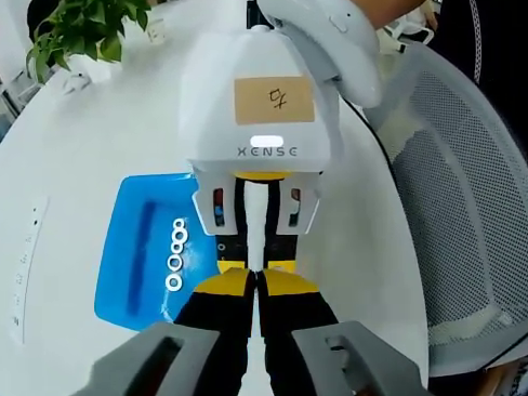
Input: Let me know the length of the tan sticker.
Output: Approximately 24mm.
Input: Could you tell me how far apart the tan sticker located at column 265, row 100 and the blue tray located at column 135, row 300 really are?
Output: About 253mm, straight-line.
